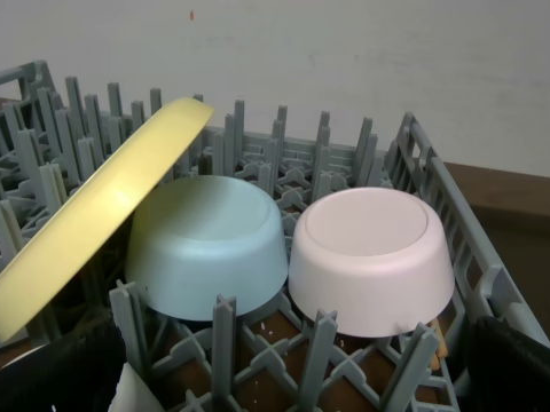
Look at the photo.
- How much extra distance from the camera does the spot at pixel [67, 81] have compared with the spot at pixel [166, 118], in centimeters? Just the number.
= 27.3
- What depth would a depth sensor at the camera report for the spot at pixel [505, 287], in centimeters? Just the number.
= 21.4
- Tell which is farther away: the spot at pixel [49, 295] or the spot at pixel [277, 382].
= spot at pixel [277, 382]
- In three-dimensional space, how far apart are the spot at pixel [67, 81] and the spot at pixel [505, 287], in centimeters? Just the number.
= 50.8
- does the spot at pixel [322, 324] exceed 30cm in distance from the camera
Write 1 for yes and 0 for no.
= 0
- If I'm looking through this camera, how far away is the spot at pixel [489, 56], in centimeters? Just the number.
= 51.0
- Estimate the distance that separates the spot at pixel [277, 382] and the spot at pixel [322, 324]. Give it in centimeters. Just the number.
= 8.6
- how far the spot at pixel [166, 118] from the spot at pixel [489, 56]
Give it in centimeters. Just the number.
= 50.8
